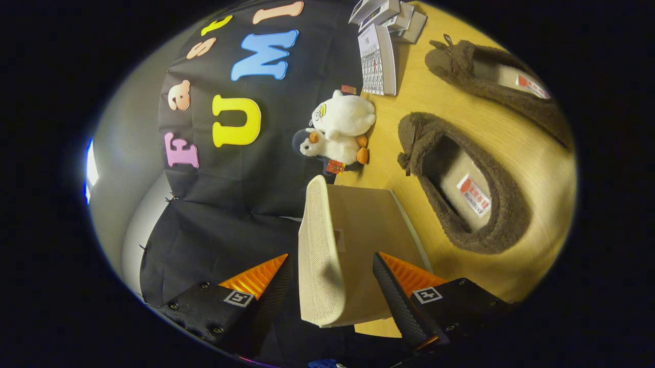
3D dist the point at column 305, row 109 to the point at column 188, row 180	98.0 cm
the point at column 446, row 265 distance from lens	18.5 cm
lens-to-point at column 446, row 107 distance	18.6 cm
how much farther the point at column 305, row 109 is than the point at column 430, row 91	50.5 cm
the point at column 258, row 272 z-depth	10.3 cm
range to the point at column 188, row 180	87.2 cm
